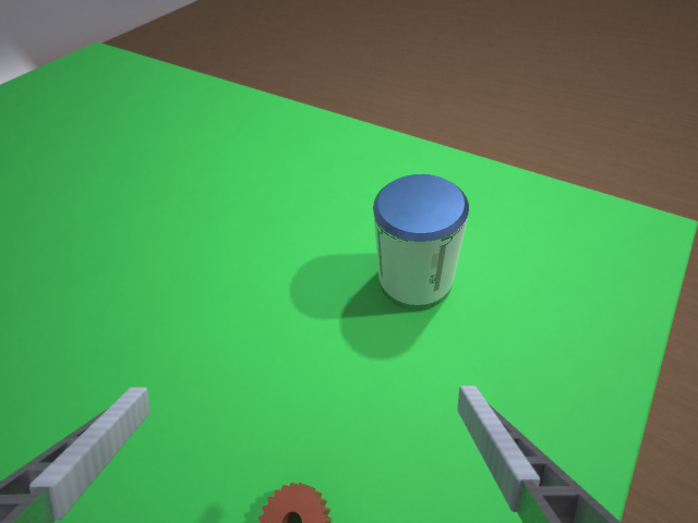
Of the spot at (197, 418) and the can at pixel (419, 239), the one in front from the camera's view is the can at pixel (419, 239).
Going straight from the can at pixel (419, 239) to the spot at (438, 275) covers 0.05 metres.
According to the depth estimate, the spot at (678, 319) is 1.13 metres from the camera.
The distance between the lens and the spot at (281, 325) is 0.34 metres.
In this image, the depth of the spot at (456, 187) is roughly 0.27 metres.
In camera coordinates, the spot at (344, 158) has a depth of 0.49 metres.
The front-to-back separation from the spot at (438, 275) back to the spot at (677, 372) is 0.75 metres.
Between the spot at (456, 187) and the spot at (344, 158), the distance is 0.26 metres.
